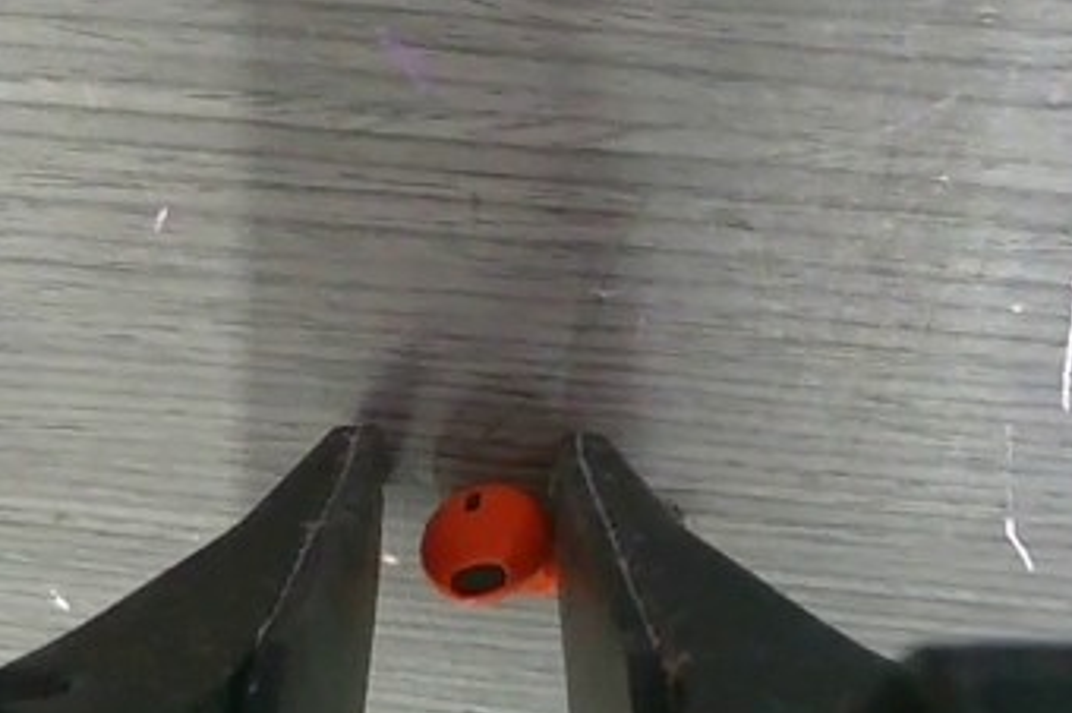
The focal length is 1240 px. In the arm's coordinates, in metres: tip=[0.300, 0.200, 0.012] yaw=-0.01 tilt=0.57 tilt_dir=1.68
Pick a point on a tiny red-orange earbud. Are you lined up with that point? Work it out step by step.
Tiny red-orange earbud: at (490, 550)
Where the gripper would land: (467, 453)
Error right in the image ≈ 0.003 m
Error up in the image ≈ -0.008 m
Image right, in the arm's axes = (cos(yaw), sin(yaw)) = (cos(-0.01), sin(-0.01)) = (1.000, -0.010)
Image up, in the arm's axes = (-sin(yaw), cos(yaw)) = (0.010, 1.000)
Move = error right × image right + error up × image up = 0.003 × (1.000, -0.010) + (-0.008) × (0.010, 1.000) = (0.003, -0.008) m
Goal = tip + move = (0.300, 0.200) + (0.003, -0.008) = (0.303, 0.192) m
Distance to move = √(0.003² + (-0.008)²) = 0.009 m
Lined up (within 0.02 m)? 0.009 < 0.02, so yes
